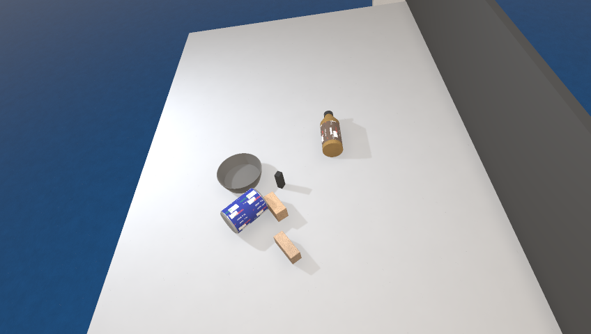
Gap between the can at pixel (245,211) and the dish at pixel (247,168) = 22 mm
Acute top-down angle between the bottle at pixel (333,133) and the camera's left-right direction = 89 degrees
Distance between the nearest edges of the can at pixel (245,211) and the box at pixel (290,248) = 78 mm
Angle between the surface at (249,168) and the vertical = 89 degrees
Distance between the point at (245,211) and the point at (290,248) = 151 mm
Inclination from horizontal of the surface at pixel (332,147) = 89 degrees
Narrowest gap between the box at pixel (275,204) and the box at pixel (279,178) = 39 mm
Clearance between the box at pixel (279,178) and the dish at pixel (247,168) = 50 mm
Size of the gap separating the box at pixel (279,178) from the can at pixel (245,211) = 69 mm
